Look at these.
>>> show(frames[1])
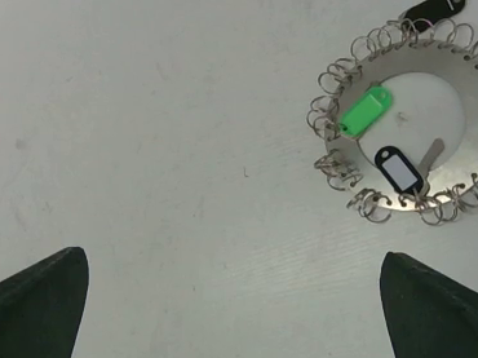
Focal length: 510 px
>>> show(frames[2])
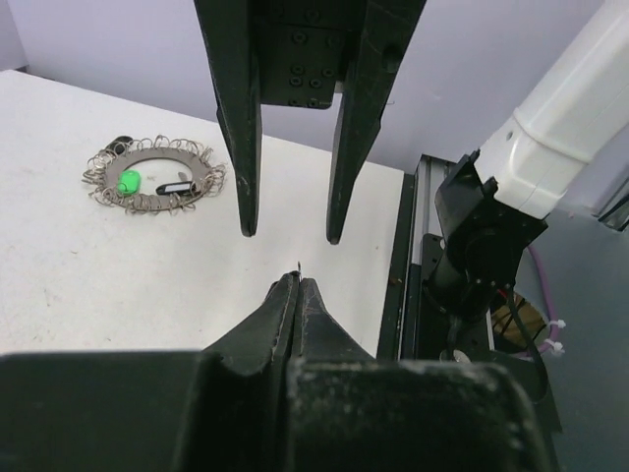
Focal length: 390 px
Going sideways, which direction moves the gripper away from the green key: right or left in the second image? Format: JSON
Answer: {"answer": "right"}
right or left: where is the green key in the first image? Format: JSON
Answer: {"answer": "right"}
